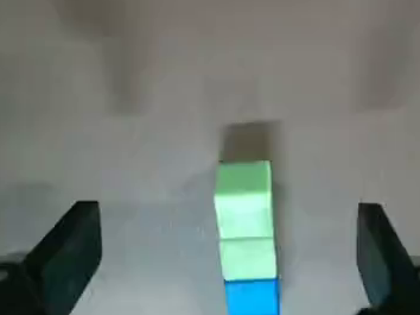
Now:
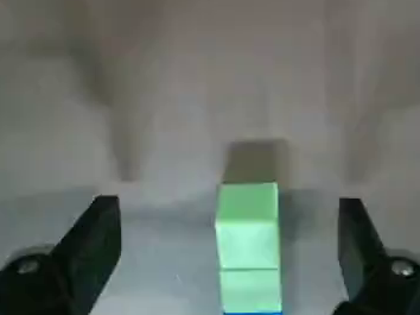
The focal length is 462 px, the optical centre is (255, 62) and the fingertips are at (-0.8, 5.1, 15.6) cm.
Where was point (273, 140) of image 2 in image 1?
[268, 122]
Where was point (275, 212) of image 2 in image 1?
[269, 187]
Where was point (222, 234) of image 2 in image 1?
[220, 209]
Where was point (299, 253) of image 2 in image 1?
[294, 219]
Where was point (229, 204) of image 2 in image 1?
[226, 181]
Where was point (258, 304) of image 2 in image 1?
[255, 271]
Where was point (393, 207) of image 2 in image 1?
[397, 187]
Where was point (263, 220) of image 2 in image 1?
[258, 194]
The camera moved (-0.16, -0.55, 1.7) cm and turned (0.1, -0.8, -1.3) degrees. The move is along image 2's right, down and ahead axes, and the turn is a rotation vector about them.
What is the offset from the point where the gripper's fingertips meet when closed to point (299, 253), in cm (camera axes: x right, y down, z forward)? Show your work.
In image 1: (294, 219)
Lens distortion: small
Corrected for the turn = (294, 219) rotated by (-0.1, 0.8, 1.3) degrees = (297, 221)
Shift in y = 221 - 253 = -32 px
Pixels from centre = 221 - 62 = 159 px
Depth = (focal length · move down - pixels from centre · move ahead) / shift = (462 · (-0.55) - 159 · 1.7) / (-32) = (-254.1 - 270.3) / (-32) = -524.4 / (-32) = 16.4 cm
Right of the camera = (x - centre x) · depth / focal length = (299 - 255) · 16.4 / 462 = 1.6 cm
Down from the camera = (y - centre y) · depth / focal length = (253 - 62) · 16.4 / 462 = 6.8 cm
Offset = (right, down, depth) - fingertips = (1.6, 6.8, 16.4) - (-0.8, 5.1, 15.6) = (2.4, 1.7, 0.8) cm
Would closing now pinch that exact spot? no
